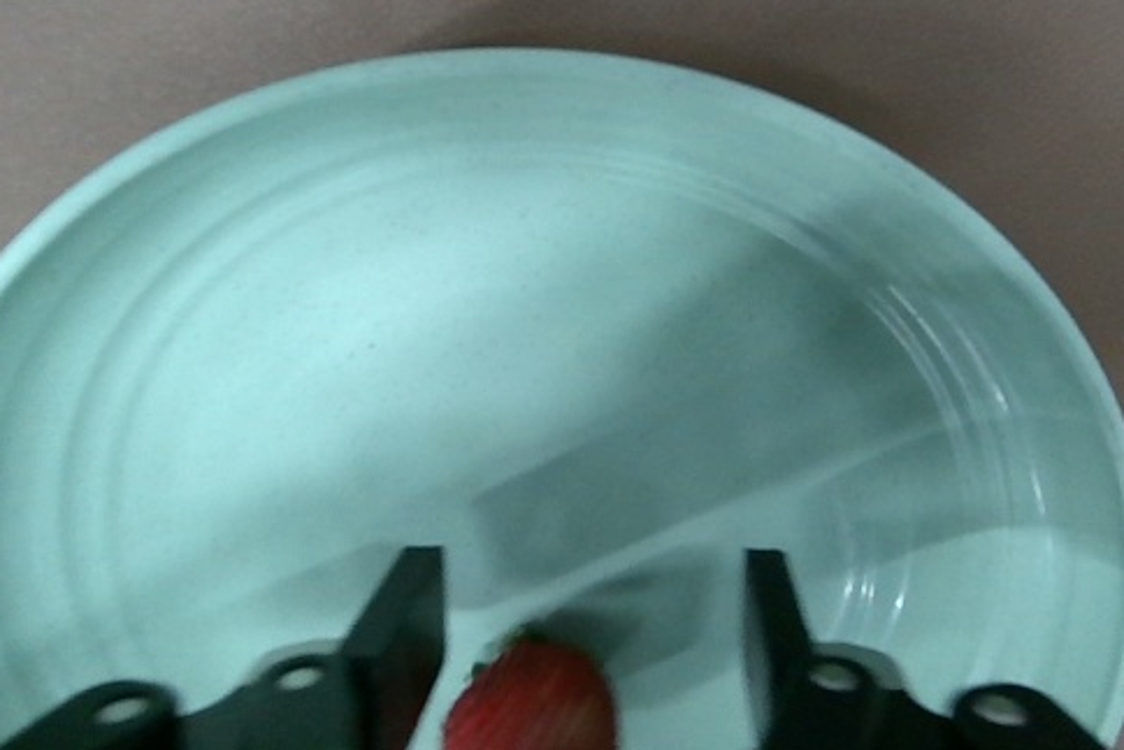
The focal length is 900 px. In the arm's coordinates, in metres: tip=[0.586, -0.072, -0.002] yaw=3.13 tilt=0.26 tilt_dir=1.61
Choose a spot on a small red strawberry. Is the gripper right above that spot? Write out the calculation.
Small red strawberry: pixel (530, 723)
Spot straight below the gripper: (591, 594)
Error right in the picture ~ -0.010 m
Error up in the picture ~ -0.007 m
Picture right, in the arm's axes = (cos(yaw), sin(yaw)) = (cos(3.13), sin(3.13)) = (-1.000, 0.012)
Picture up, in the arm's axes = (-sin(yaw), cos(yaw)) = (-0.012, -1.000)
Move = error right * picture right + error up * picture up = -0.010 * (-1.000, 0.012) + (-0.007) * (-0.012, -1.000) = (0.010, 0.007) m
Target = tip + move = (0.586, -0.072) + (0.010, 0.007) = (0.596, -0.065) m
Distance to move = sqrt(0.010**2 + 0.007**2) = 0.012 m
Lined up (within 0.02 m)? 0.012 < 0.02, so yes
